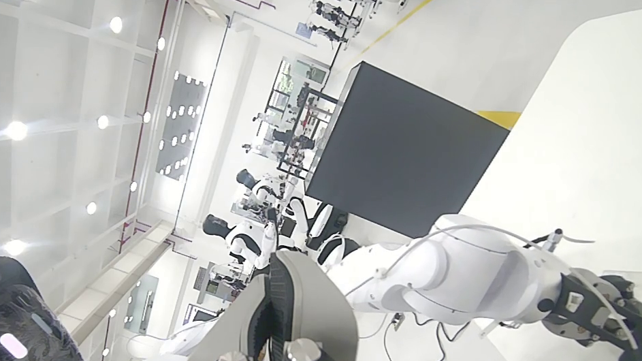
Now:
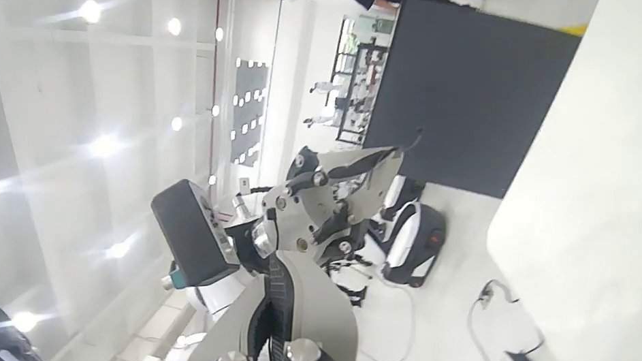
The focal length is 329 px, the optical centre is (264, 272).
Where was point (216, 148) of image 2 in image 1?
[142, 155]
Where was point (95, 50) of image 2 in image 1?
[27, 27]
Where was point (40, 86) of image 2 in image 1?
out of view
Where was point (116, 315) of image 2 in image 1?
hidden
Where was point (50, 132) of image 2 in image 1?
out of view
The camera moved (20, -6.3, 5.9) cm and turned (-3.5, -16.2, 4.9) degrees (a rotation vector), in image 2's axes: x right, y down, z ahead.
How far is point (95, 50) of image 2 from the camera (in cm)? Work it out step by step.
Same point in image 1: (27, 27)
Lens distortion: too large to triangulate
Depth: about 419.3 cm
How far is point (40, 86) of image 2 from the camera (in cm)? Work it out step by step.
Same point in image 1: out of view, so can't triangulate
Depth: about 367.3 cm
